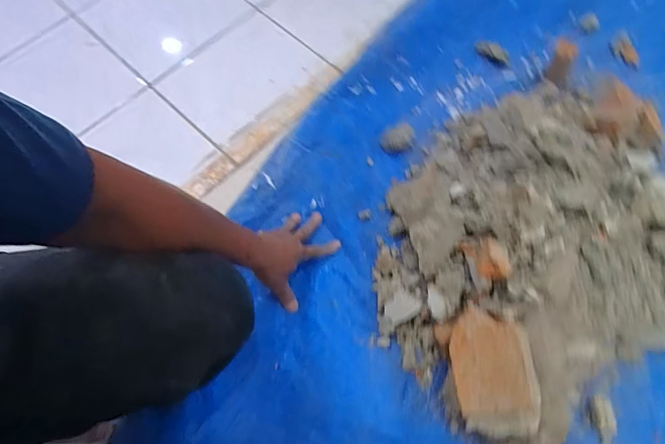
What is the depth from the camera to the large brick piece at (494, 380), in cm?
53.4
